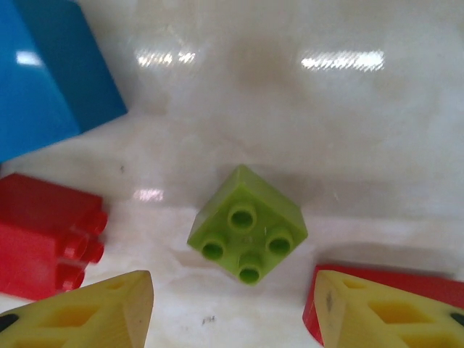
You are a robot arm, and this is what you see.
Q1. To steer the gripper away from the blue brick at (x=43, y=80), which vertical direction in the image is correct?
A1. down

Q2. If you had to move the red brick at (x=47, y=235) by hand to line it up with the gripper, which sideways direction in the image would you move it?
A2. right

Q3. With the small green brick at (x=248, y=233) as the goal, is the required motion of the red brick at (x=47, y=235) to the left or to the right in the image?
A3. right

